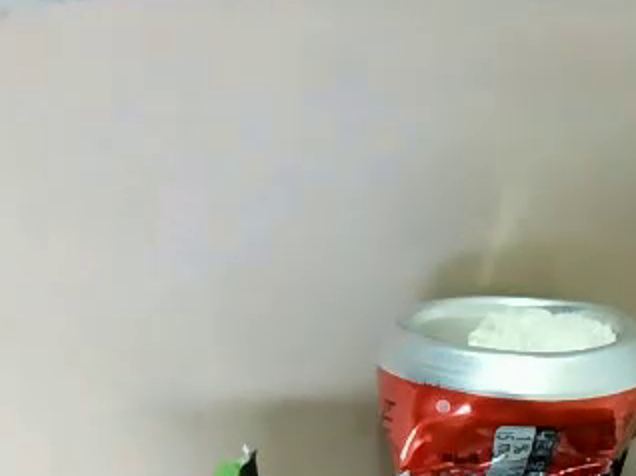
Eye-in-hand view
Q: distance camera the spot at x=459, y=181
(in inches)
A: Roughly 5.7in.
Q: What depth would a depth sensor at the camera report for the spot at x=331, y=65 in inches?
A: It's roughly 5.7in from the lens.
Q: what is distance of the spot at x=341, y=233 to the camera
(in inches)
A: Depth: 6.0in.
